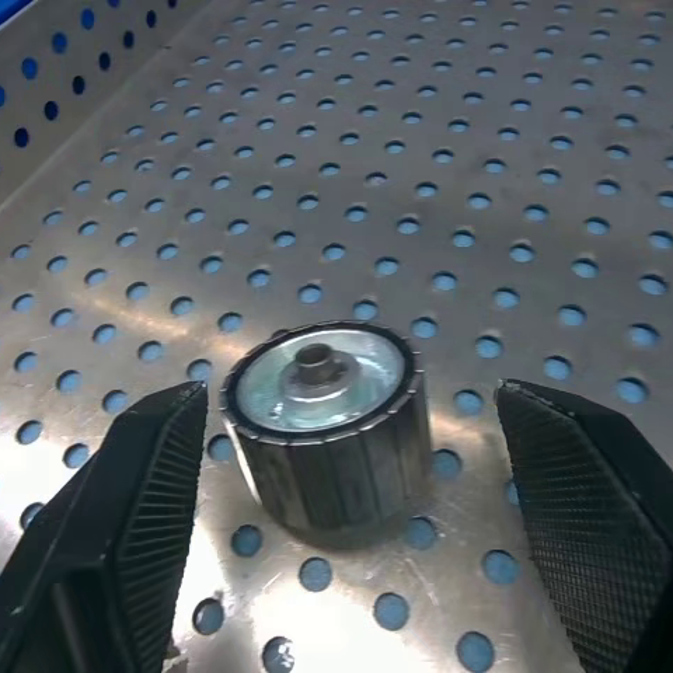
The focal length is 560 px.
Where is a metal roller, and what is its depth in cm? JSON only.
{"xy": [321, 405], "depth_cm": 10.0}
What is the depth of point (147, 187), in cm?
18.9
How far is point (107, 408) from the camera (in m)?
0.141
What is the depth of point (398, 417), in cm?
9.8
